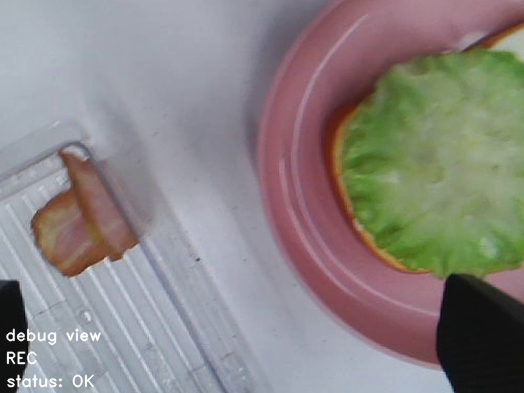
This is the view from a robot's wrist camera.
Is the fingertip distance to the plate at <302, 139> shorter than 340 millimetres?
Yes.
